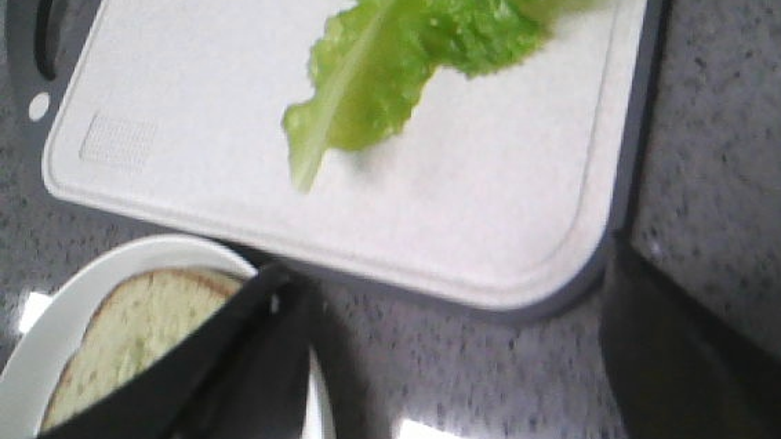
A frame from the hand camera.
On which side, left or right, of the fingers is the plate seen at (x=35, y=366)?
left
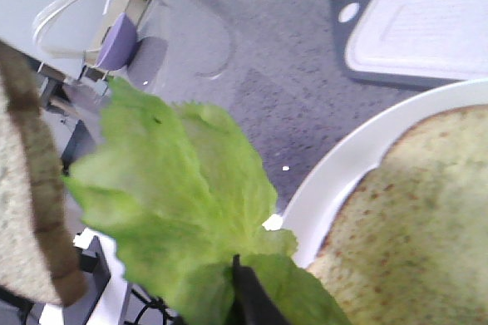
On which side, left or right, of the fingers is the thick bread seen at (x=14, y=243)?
left
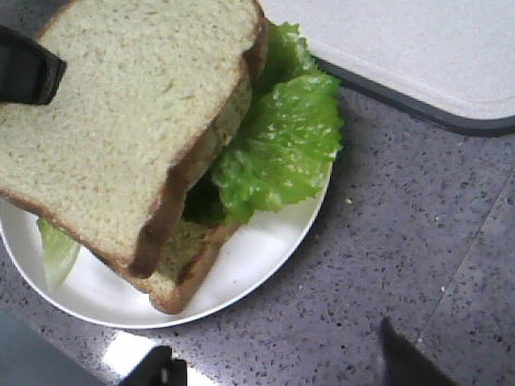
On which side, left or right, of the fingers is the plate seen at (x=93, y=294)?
left
